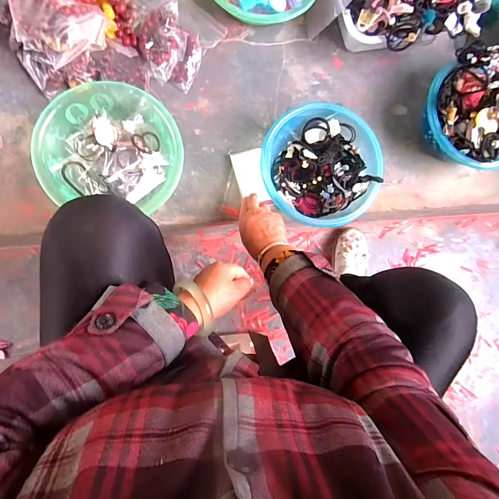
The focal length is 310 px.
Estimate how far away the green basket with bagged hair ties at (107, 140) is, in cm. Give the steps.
Edges: (30, 148), (184, 149)
True size ≈ 28.0 cm
Apparent size = √((184 - 30)² + (149 - 148)²) = 154 px
Distance from the camera = focal length × true size / apparent size = 310 × 28.0 / 154 = 56.4 cm
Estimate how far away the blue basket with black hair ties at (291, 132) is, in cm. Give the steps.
Edges: (322, 101), (322, 227)
True size ≈ 24.5 cm
Apparent size = 227 - 101 = 126 px
Distance from the camera = focal length × true size / apparent size = 310 × 24.5 / 126 = 60.3 cm
